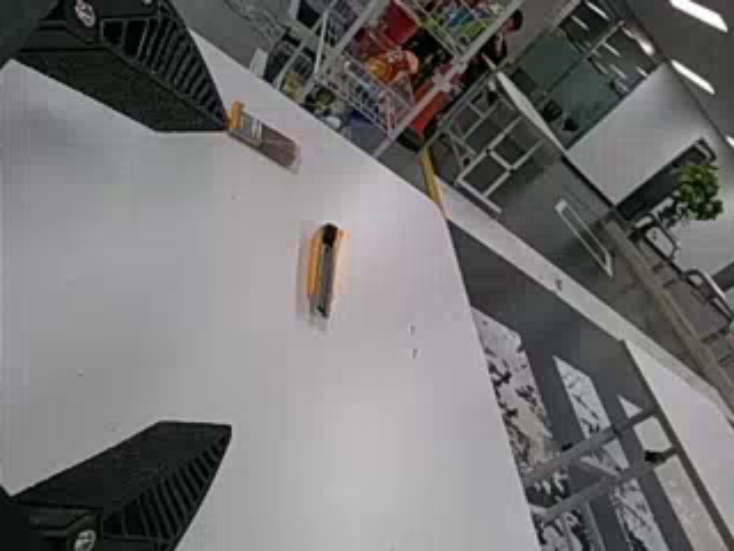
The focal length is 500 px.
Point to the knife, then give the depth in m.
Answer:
[324, 272], 0.532 m

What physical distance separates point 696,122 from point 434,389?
289.59 inches

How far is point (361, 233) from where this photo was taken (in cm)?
67.4

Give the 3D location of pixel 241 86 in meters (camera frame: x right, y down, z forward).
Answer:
(-0.176, -0.269, 0.724)

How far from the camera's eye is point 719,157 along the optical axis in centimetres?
621.6

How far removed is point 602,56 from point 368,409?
7.050m

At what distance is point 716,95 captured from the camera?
237.24 inches

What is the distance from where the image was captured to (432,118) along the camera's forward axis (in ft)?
12.320

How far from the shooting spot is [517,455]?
76.94 inches

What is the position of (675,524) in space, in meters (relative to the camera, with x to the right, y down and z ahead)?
(1.629, 1.320, 2.477)

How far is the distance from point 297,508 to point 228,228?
0.272m

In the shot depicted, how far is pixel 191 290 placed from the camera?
422 millimetres

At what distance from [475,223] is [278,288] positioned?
3.075 meters

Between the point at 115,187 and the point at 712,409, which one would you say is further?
the point at 712,409

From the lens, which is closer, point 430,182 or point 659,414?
point 659,414

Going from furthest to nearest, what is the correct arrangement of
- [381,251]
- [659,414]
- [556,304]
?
[556,304]
[659,414]
[381,251]

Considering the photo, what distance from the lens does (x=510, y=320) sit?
2.769 metres

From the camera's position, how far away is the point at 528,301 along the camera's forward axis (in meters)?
3.135
